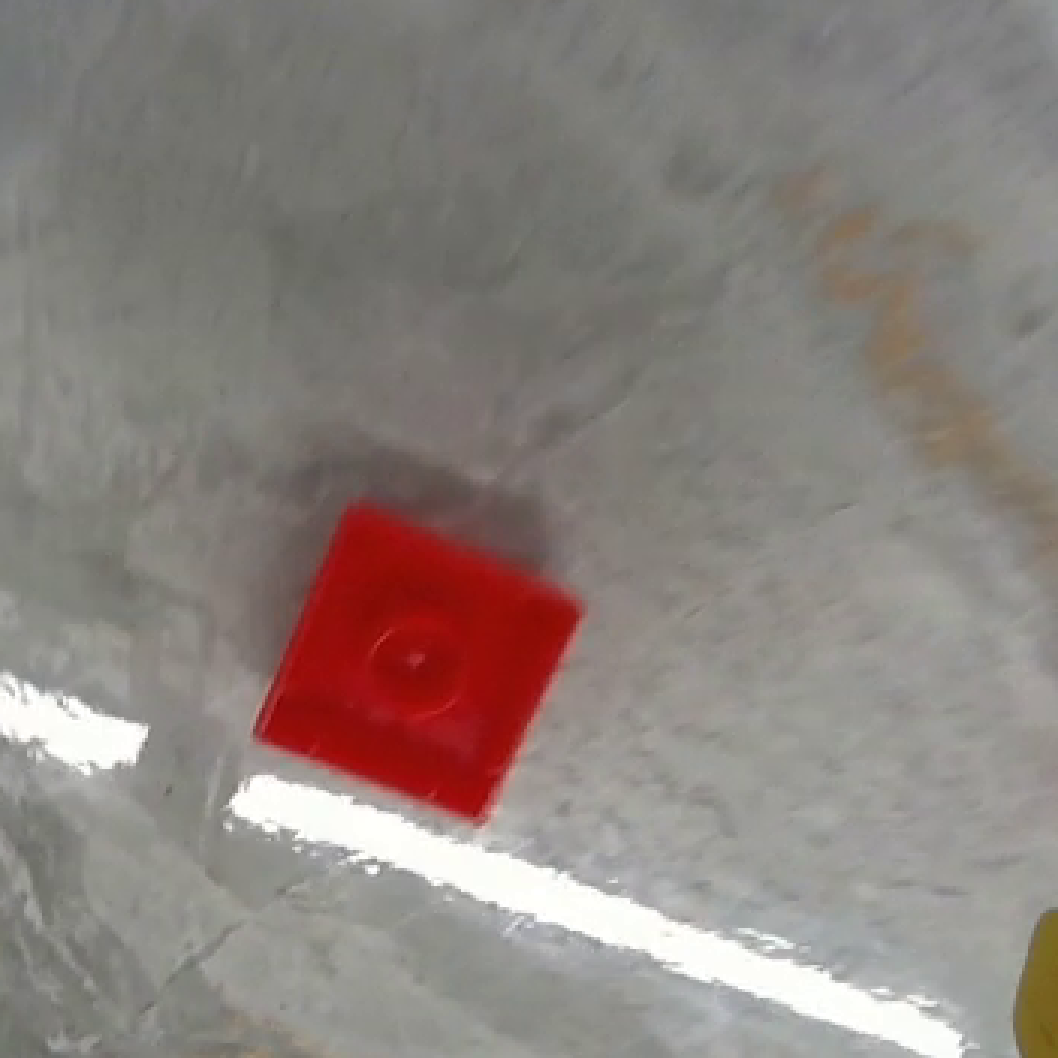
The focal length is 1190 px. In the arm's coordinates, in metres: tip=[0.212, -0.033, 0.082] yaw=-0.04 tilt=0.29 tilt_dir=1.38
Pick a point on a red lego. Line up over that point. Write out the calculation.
Red lego: at (423, 655)
Going straight down, the gripper lands at: (411, 730)
Offset right in the image ~ 0.002 m
Offset up in the image ~ 0.009 m
Image right, in the arm's axes = (cos(yaw), sin(yaw)) = (cos(-0.04), sin(-0.04)) = (0.999, -0.040)
Image up, in the arm's axes = (-sin(yaw), cos(yaw)) = (0.040, 0.999)
Move = offset right * image right + offset up * image up = 0.002 * (0.999, -0.040) + 0.009 * (0.040, 0.999) = (0.002, 0.009) m
Target = tip + move = (0.212, -0.033) + (0.002, 0.009) = (0.214, -0.024) m
Distance to move = sqrt(0.002**2 + 0.009**2) = 0.009 m
Lined up before moving (within 0.02 m)? 0.009 < 0.02, so yes
